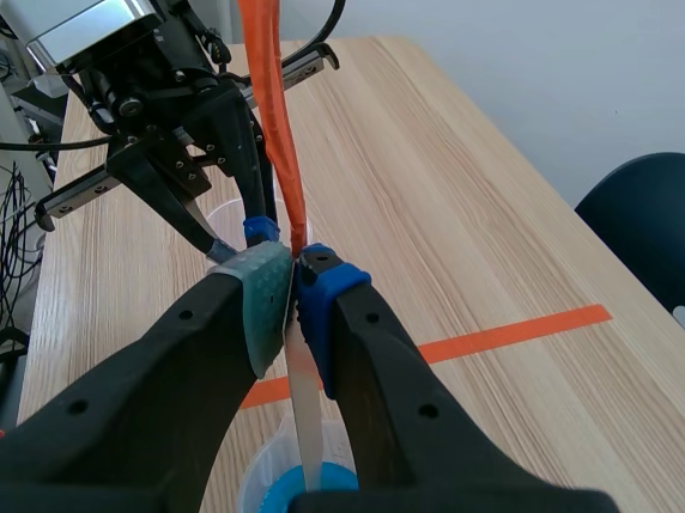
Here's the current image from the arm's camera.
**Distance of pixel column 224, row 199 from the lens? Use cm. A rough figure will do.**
About 55 cm.

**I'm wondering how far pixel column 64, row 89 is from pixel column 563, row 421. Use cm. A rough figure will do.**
About 130 cm.

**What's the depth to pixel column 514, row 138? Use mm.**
About 1083 mm.

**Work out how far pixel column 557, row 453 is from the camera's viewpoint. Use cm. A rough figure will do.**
About 37 cm.

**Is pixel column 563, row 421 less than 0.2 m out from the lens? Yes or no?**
No.

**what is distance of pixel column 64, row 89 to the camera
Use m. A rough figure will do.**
About 1.16 m.

